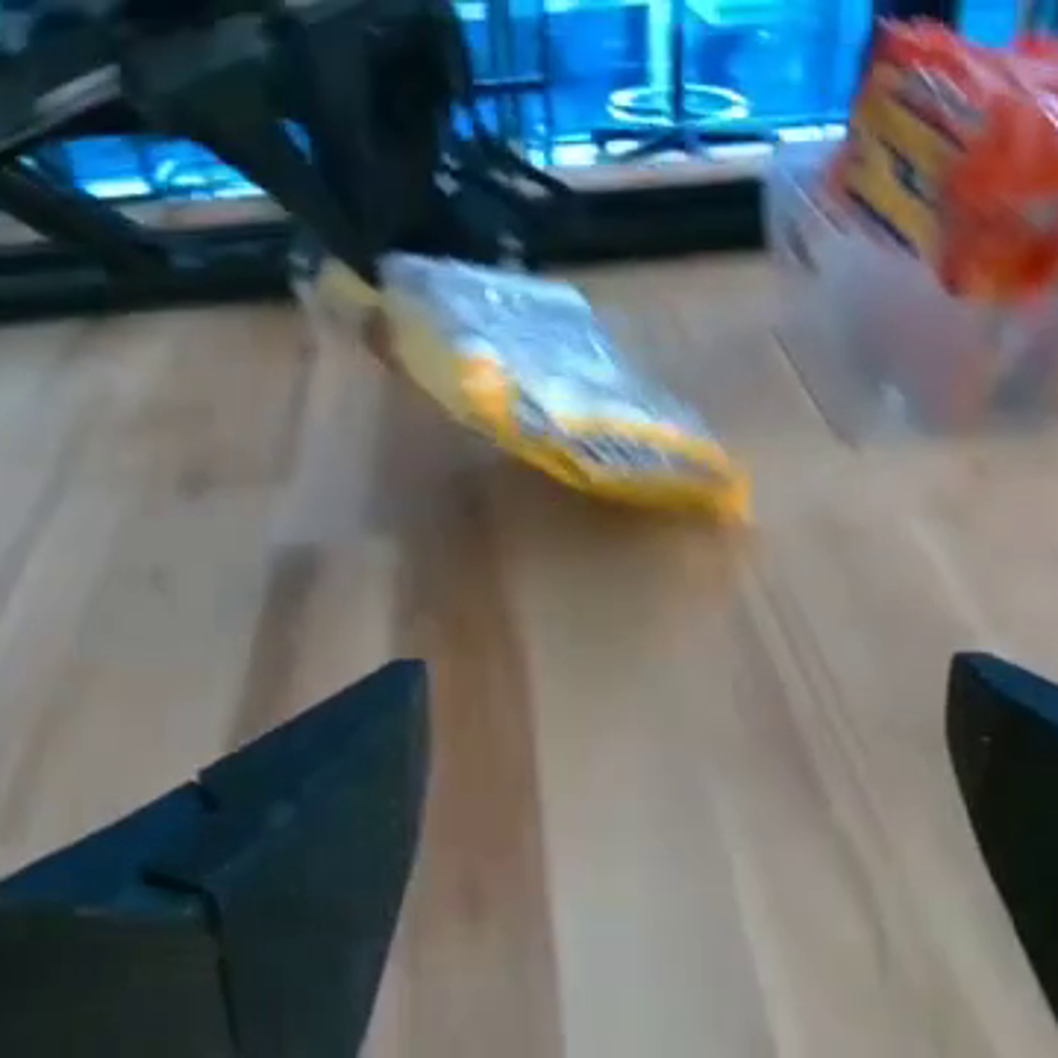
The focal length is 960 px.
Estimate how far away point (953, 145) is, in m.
0.352
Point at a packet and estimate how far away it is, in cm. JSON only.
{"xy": [545, 398], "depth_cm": 26.8}
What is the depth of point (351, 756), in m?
0.079
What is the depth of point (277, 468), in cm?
38.2
